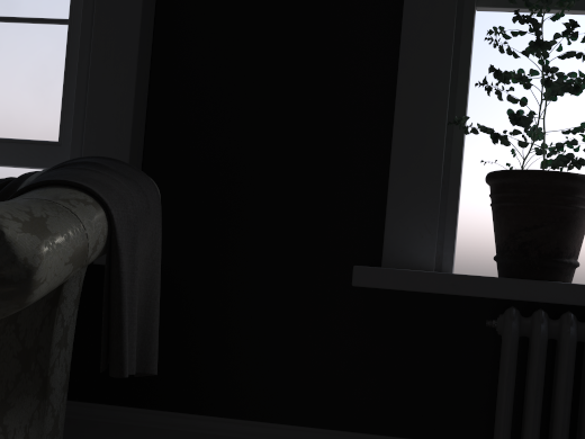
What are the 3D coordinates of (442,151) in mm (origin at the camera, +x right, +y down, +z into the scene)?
(507, -228, 3373)

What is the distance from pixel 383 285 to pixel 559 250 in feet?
1.87

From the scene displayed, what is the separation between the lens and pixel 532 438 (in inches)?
118

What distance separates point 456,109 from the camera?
3404 millimetres

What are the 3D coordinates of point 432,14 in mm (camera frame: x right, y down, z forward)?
(475, -692, 3414)

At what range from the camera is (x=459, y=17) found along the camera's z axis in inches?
136

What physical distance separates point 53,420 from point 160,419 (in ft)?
3.42

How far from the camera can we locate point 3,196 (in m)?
2.99

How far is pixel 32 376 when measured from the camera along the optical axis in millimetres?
2430

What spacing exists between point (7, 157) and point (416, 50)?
1566 millimetres

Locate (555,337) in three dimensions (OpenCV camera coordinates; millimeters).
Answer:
(828, 371, 3112)

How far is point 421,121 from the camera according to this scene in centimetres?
340

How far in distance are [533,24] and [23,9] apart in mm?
1901

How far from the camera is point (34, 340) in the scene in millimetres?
2423

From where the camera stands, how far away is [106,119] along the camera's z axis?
11.9 ft

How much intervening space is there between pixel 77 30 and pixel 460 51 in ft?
4.63

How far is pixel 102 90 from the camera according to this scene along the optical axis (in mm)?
3625
